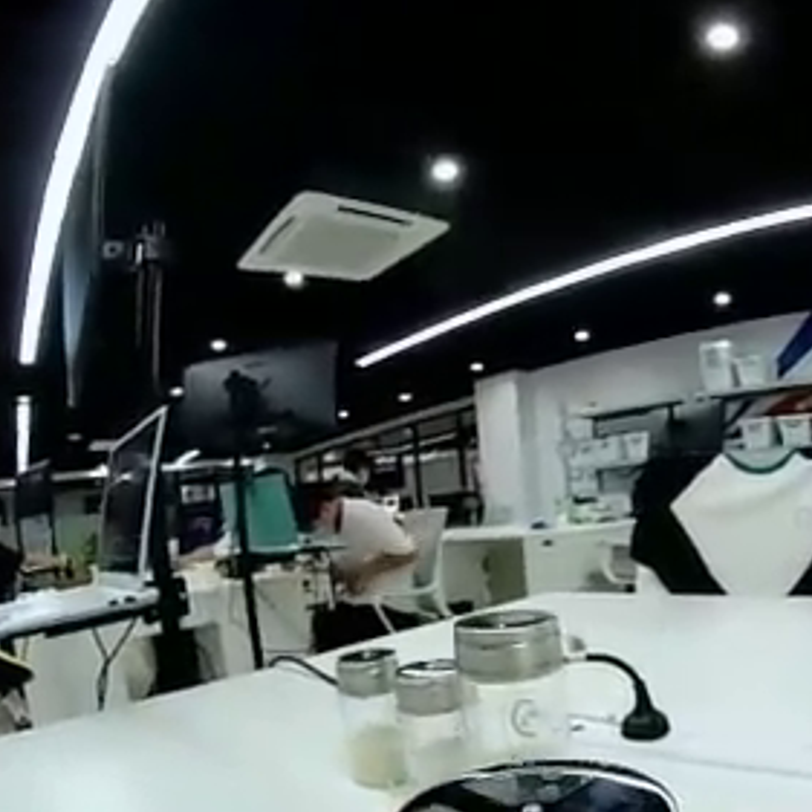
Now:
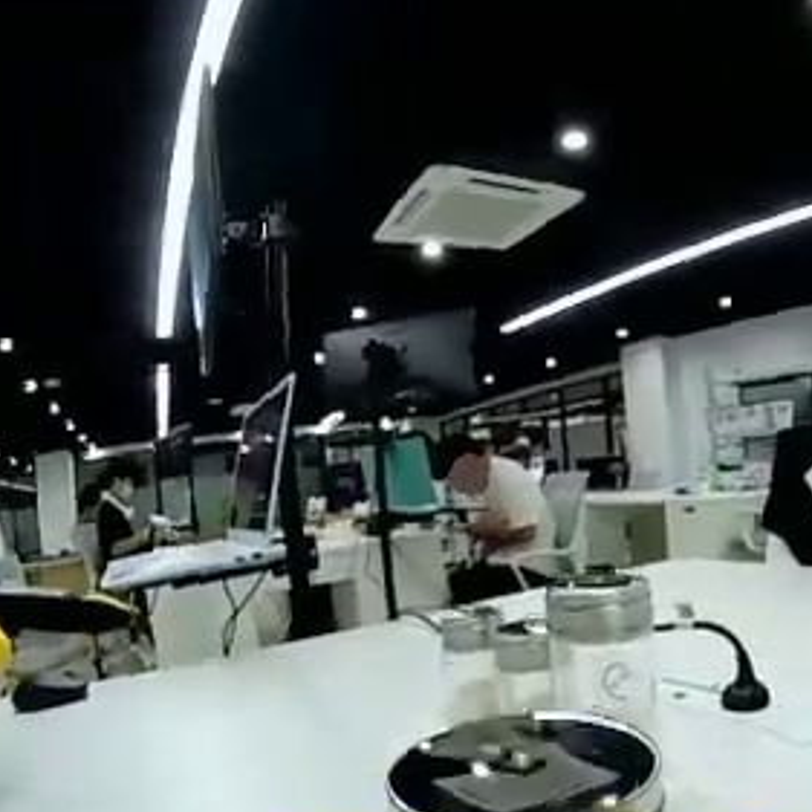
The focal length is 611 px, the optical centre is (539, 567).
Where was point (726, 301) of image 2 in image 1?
[583, 335]
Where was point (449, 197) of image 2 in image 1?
[316, 225]
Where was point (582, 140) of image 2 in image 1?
[452, 171]
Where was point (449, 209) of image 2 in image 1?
[314, 238]
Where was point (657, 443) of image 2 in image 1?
[511, 477]
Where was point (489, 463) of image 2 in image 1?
[342, 501]
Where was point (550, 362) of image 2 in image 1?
[404, 397]
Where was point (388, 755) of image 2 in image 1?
[294, 807]
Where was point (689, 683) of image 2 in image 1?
[584, 716]
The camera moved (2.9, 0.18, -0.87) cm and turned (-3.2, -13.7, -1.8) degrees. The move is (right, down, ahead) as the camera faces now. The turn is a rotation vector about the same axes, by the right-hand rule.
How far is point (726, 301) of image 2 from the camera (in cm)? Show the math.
Match in image 1: (583, 335)
Lens distortion: too large to triangulate
Estimated depth ≈ 511.0 cm
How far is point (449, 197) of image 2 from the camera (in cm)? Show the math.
Match in image 1: (316, 225)
Lens distortion: too large to triangulate
Estimated depth ≈ 274.0 cm
